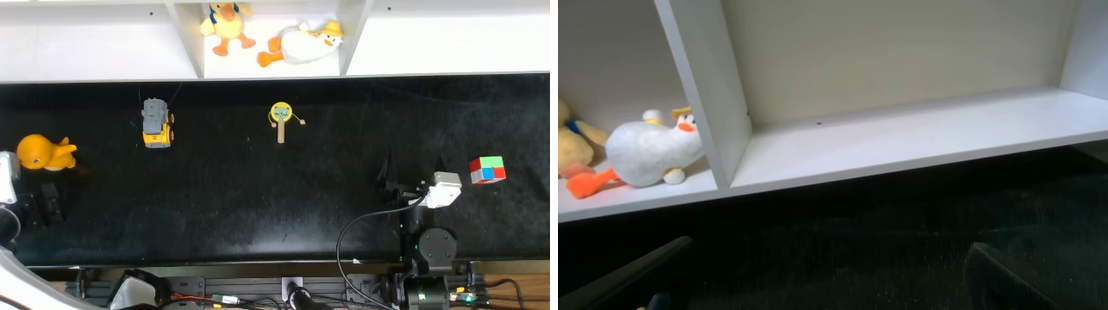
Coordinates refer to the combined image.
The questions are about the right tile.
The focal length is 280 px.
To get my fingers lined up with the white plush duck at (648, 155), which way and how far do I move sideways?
left 19.9 centimeters
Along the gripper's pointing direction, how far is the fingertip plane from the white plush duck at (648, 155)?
18.7 centimeters
